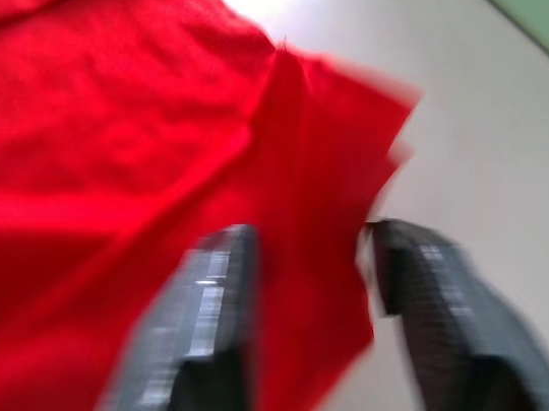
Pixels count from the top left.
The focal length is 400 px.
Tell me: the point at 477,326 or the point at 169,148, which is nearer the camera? The point at 477,326.
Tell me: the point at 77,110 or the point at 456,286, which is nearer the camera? The point at 456,286.
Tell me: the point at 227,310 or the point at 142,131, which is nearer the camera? The point at 227,310.
